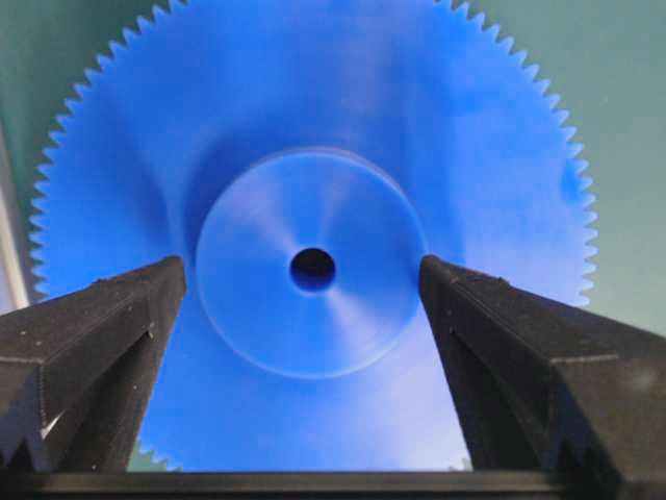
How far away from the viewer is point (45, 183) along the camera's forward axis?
0.563ft

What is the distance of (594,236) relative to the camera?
0.572ft

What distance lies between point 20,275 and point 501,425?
0.437 ft

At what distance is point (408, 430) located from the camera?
0.187 metres

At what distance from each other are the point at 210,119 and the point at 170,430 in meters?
0.089

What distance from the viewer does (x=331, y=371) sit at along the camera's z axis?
174mm

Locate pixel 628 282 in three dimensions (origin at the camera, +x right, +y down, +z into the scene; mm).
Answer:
(89, 11, 191)

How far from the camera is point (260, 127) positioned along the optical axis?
16.8cm

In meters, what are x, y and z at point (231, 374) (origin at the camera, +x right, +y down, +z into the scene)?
(-0.025, 0.036, 0.184)

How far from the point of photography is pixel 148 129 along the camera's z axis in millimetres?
168

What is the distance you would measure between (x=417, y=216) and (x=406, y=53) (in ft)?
0.134

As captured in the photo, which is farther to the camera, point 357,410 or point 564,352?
point 357,410

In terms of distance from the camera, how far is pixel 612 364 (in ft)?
0.303

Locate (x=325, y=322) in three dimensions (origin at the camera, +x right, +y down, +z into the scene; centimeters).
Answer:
(0.1, 2.0, 17.1)

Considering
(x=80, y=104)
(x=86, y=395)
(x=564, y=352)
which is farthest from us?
(x=80, y=104)

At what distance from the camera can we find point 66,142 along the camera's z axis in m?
0.169

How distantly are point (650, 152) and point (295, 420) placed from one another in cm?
12.5

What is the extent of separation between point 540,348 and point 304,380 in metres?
0.095

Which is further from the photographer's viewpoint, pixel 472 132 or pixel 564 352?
pixel 472 132

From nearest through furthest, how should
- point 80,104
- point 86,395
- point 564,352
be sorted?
point 564,352 < point 86,395 < point 80,104

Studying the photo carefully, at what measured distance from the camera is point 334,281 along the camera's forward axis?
0.556 feet

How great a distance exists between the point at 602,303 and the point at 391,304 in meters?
0.067

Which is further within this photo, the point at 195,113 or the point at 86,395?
the point at 195,113
